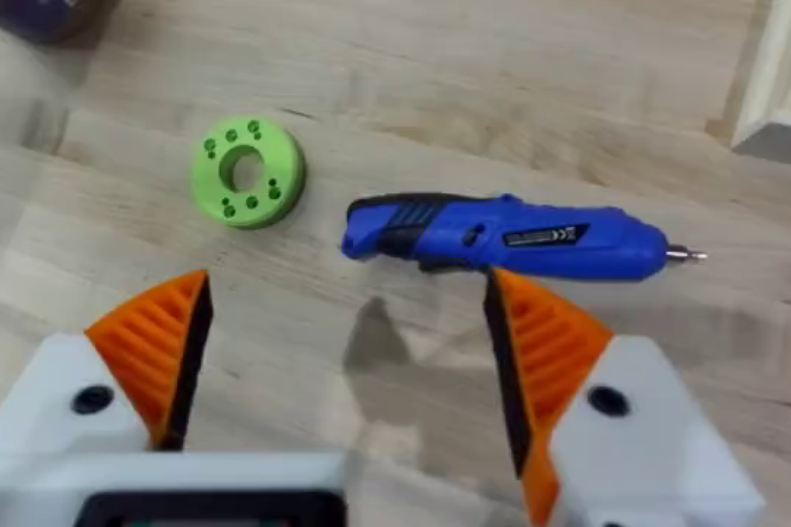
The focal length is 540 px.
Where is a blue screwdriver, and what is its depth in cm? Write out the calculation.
Position in the image: (448, 232)
Opposite edges: (347, 225), (685, 246)
Apparent span = √((685 - 347)² + (246 - 225)²) = 339 px
Real span ≈ 22.1 cm
Distance from the camera = focal length × real span / apparent span = 540 × 22.1 / 339 = 35.2 cm
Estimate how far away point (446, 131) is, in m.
0.399
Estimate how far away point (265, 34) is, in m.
0.446
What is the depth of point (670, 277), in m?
0.351
